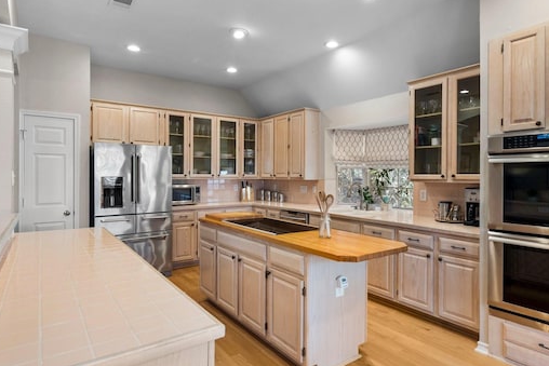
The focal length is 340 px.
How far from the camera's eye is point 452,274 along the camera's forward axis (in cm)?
290

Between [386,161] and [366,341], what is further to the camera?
[386,161]

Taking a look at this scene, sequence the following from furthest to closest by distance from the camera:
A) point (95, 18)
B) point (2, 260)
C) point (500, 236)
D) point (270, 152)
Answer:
1. point (270, 152)
2. point (95, 18)
3. point (500, 236)
4. point (2, 260)

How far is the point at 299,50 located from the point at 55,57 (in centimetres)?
285

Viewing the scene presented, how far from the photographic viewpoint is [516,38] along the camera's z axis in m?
2.26

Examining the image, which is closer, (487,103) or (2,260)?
(2,260)

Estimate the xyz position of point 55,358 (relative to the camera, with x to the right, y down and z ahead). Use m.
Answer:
(-0.58, 0.46, 0.97)

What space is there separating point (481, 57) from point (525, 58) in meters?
0.34

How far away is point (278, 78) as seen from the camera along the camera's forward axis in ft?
17.2

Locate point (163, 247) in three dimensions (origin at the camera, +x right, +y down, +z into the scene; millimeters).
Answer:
(-1493, 873, 4792)

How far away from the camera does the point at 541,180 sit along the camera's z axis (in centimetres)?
220

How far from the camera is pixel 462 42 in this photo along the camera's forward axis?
9.93 feet

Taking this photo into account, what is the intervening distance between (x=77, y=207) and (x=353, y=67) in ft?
12.4

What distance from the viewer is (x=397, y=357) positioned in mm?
2591

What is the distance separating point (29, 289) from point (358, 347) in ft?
7.11

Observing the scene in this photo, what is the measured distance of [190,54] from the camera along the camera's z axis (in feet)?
14.3

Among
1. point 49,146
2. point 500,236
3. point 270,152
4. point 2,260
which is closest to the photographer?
point 2,260

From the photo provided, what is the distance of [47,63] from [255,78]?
8.90 ft

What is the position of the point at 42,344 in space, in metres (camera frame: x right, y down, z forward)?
(-0.66, 0.46, 1.04)

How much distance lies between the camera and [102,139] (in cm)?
465

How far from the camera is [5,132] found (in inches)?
98.3

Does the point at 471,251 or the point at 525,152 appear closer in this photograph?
the point at 525,152

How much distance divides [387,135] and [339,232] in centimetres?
237
